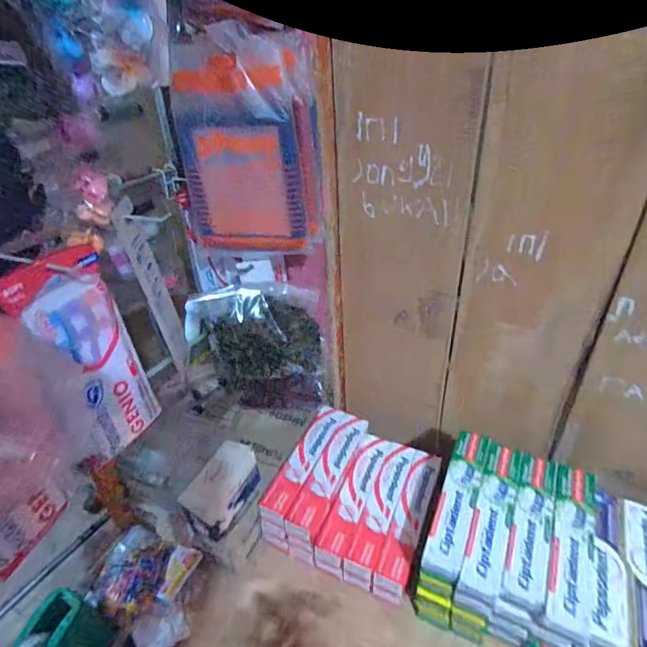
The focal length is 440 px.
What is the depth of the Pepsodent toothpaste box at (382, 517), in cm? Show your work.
Opposite edges: (400, 445), (354, 585)
Real size ≈ 23.5 cm
Apparent size = √((400 - 354)² + (585 - 445)²) = 147 px
Depth = focal length · real size / apparent size = 440 · 23.5 / 147 = 70.3 cm
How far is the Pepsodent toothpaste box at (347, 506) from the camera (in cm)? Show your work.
Opposite edges: (374, 435), (324, 571)
Real size ≈ 23.5 cm
Apparent size = √((374 - 324)² + (571 - 435)²) = 145 px
Depth = focal length · real size / apparent size = 440 · 23.5 / 145 = 71.3 cm
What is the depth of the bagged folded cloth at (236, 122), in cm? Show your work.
Opposite edges: (238, 23), (249, 249)
Real size ≈ 27.2 cm
Apparent size = √((249 - 238)² + (249 - 23)²) = 226 px
Depth = focal length · real size / apparent size = 440 · 27.2 / 226 = 53.0 cm
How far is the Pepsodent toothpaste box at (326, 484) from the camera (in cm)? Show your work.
Opposite edges: (353, 415), (298, 540)
Real size ≈ 22.2 cm
Apparent size = √((353 - 298)² + (540 - 415)²) = 137 px
Depth = focal length · real size / apparent size = 440 · 22.2 / 137 = 71.3 cm
